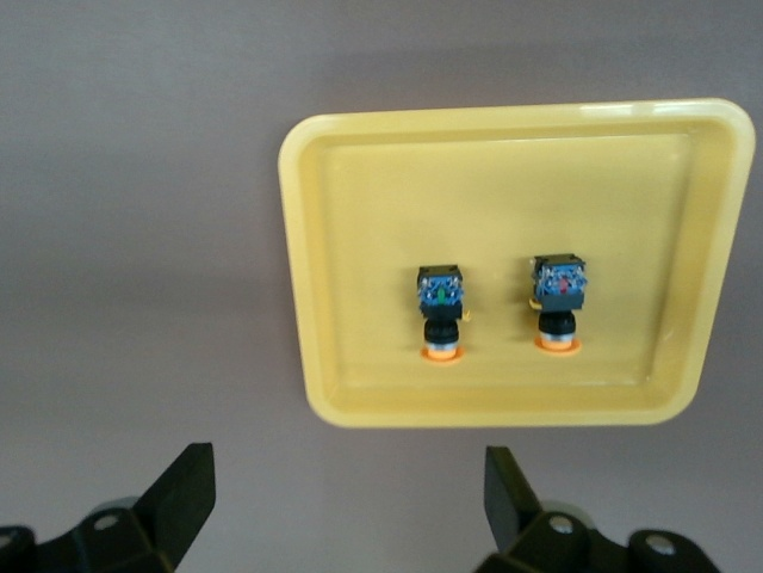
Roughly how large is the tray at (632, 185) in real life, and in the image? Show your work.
True size ≈ 33.2 cm
Edges: (292, 274), (726, 259)
Size in the image = √((726 − 292)² + (274 − 259)²) = 434 px
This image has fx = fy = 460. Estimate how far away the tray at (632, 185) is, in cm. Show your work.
Distance from the camera = focal length × true size / size in the image = 460 × 33.2 / 434 = 35.2 cm
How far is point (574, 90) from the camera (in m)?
0.33
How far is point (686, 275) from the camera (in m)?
0.37
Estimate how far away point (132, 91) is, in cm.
34.5
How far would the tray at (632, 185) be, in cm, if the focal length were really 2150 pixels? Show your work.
Distance from the camera = focal length × true size / size in the image = 2150 × 33.2 / 434 = 164.5 cm
